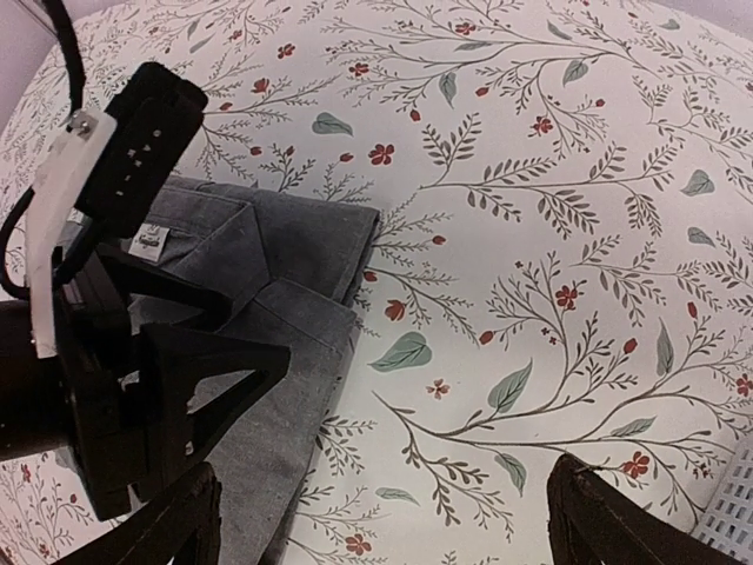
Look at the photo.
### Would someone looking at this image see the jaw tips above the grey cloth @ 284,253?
no

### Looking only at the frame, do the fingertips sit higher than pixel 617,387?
no

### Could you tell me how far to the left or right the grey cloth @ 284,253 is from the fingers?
left by 5.5 centimeters

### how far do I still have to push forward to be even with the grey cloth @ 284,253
15.0 centimeters

